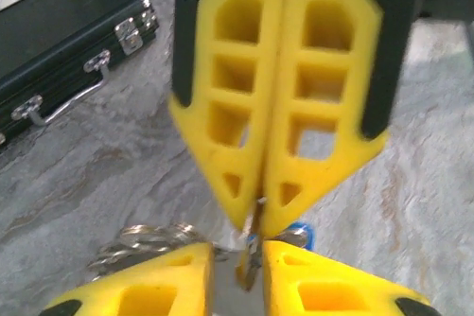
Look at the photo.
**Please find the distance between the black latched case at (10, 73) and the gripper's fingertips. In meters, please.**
around 0.394 m

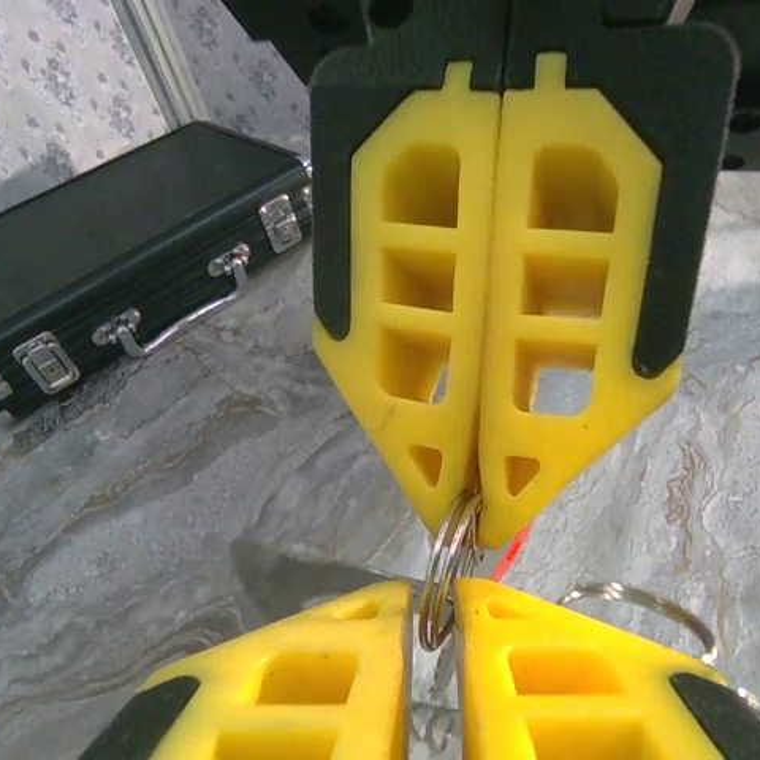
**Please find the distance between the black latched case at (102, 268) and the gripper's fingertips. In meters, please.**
around 0.413 m

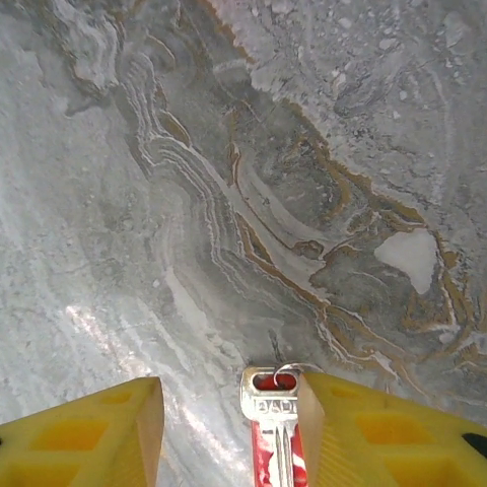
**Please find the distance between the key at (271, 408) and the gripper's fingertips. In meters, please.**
around 0.052 m

